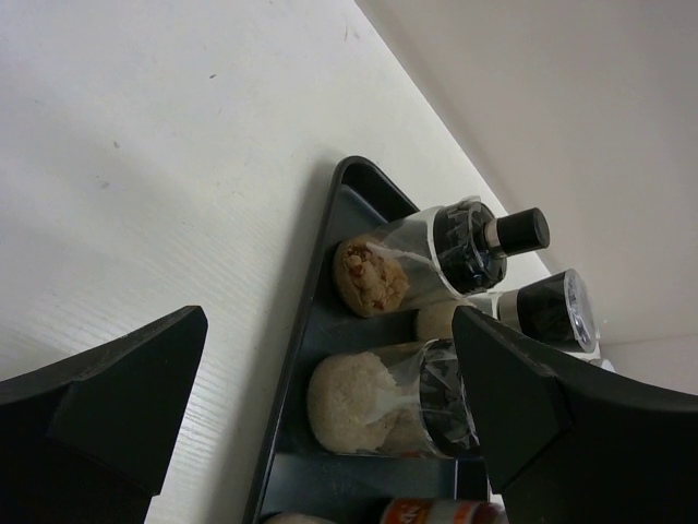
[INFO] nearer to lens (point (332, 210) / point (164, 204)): point (164, 204)
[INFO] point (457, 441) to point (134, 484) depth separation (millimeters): 96
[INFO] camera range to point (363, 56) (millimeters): 433
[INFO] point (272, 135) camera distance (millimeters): 304
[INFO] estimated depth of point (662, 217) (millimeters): 603
